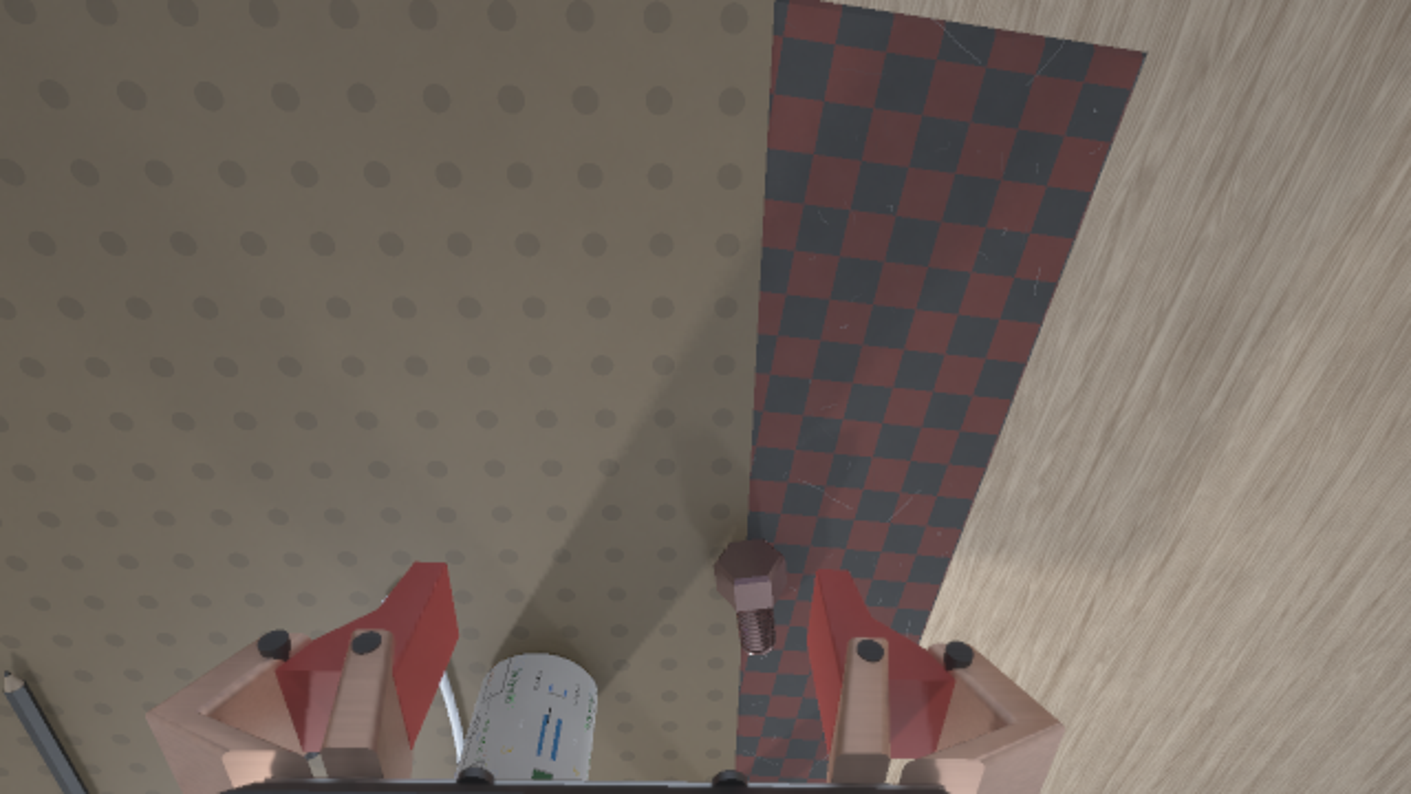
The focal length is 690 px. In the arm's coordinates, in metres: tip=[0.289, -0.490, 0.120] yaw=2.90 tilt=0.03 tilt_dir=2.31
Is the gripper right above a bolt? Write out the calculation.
Bolt: at (752, 589)
Spot straight below the gripper: (652, 357)
Error right in the picture ~ 0.040 m
Error up in the picture ~ -0.086 m
Picture right, in the arm's axes = (cos(yaw), sin(yaw)) = (cos(2.90), sin(2.90)) = (-0.971, 0.239)
Picture up, in the arm's axes = (-sin(yaw), cos(yaw)) = (-0.239, -0.971)
Move = error right * picture right + error up * picture up = 0.040 * (-0.971, 0.239) + (-0.086) * (-0.239, -0.971) = (-0.018, 0.093) m
Goal = tip + move = (0.289, -0.490) + (-0.018, 0.093) = (0.271, -0.397) m
Length of the move = sqrt((-0.018)**2 + 0.093**2) = 0.095 m
Lined up (within 0.02 m)? 0.095 >= 0.02, so no
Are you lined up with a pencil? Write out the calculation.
Pencil: at (42, 735)
Spot straight below the gripper: (652, 357)
Error right in the picture ~ -0.281 m
Error up in the picture ~ -0.195 m
Picture right, in the arm's axes = (cos(yaw), sin(yaw)) = (cos(2.90), sin(2.90)) = (-0.971, 0.239)
Picture up, in the arm's axes = (-sin(yaw), cos(yaw)) = (-0.239, -0.971)
Move = error right * picture right + error up * picture up = -0.281 * (-0.971, 0.239) + (-0.195) * (-0.239, -0.971) = (0.319, 0.122) m
Goal = tip + move = (0.289, -0.490) + (0.319, 0.122) = (0.608, -0.368) m
Length of the move = sqrt(0.319**2 + 0.122**2) = 0.342 m
Lined up (within 0.02 m)? 0.342 >= 0.02, so no
